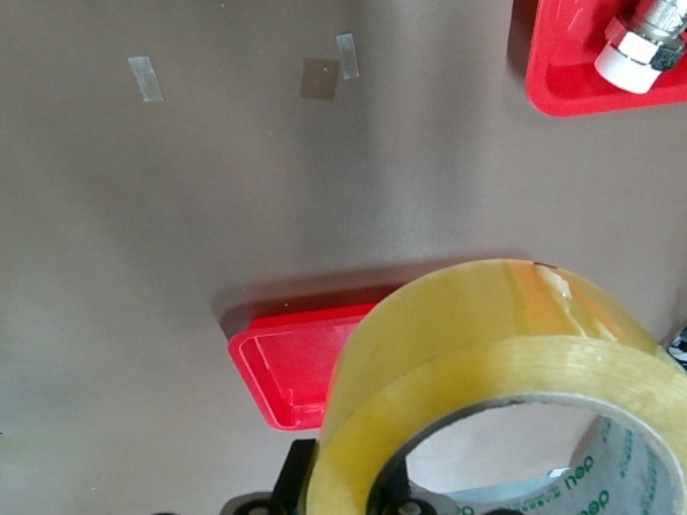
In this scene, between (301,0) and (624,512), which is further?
(301,0)

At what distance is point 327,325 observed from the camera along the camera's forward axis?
22.16 inches

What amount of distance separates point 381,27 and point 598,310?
27.6cm

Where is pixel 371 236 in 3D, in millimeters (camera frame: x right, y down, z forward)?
(27, -19, 492)

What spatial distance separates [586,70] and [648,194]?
0.599ft

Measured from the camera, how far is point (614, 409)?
0.358 feet

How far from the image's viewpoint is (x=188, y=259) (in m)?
0.49

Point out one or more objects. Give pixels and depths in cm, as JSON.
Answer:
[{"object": "tape", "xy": [485, 332], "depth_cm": 10.9}]

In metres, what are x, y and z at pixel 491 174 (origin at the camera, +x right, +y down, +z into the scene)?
(0.128, -0.072, 0.445)

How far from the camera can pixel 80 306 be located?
533 millimetres

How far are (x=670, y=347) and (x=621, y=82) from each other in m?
0.56

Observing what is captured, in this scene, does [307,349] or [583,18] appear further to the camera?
[307,349]

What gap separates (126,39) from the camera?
1.093 ft

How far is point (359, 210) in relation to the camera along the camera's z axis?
1.525ft

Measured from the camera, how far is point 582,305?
0.12 meters

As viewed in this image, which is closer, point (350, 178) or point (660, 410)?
point (660, 410)

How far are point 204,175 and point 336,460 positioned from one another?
1.110 feet

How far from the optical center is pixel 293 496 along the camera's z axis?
12.7 cm
